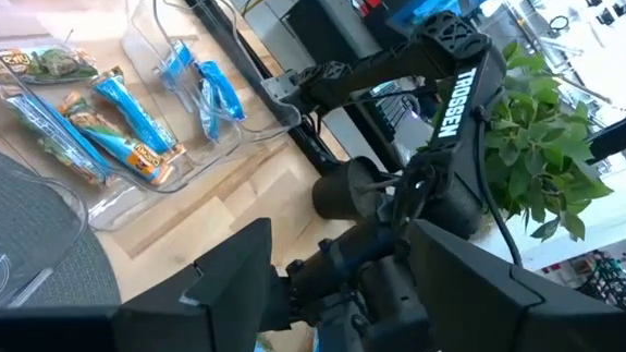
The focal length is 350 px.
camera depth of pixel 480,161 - 34.3 cm
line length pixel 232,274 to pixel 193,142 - 47.4 cm
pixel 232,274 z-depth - 6.9 cm
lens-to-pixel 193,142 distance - 51.0 cm
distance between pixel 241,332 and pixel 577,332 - 5.8 cm
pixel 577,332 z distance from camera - 4.8 cm
